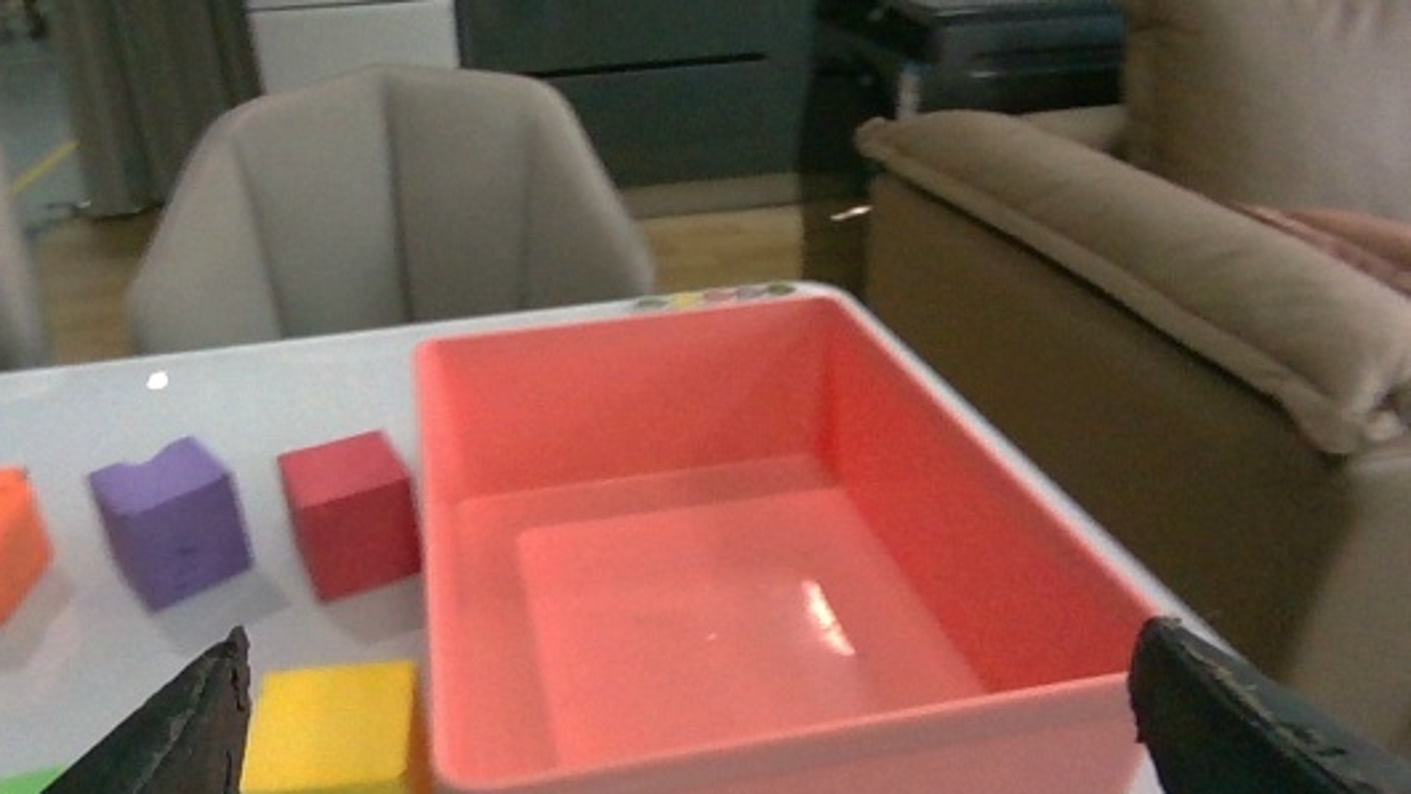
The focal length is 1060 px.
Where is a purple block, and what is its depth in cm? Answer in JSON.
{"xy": [171, 510], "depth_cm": 54.2}
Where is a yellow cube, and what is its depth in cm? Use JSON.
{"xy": [336, 750], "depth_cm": 37.7}
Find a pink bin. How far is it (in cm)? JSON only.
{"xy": [781, 664], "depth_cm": 49.4}
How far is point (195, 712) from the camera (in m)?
0.087
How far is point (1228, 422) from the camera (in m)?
1.010
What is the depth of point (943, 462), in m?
0.491
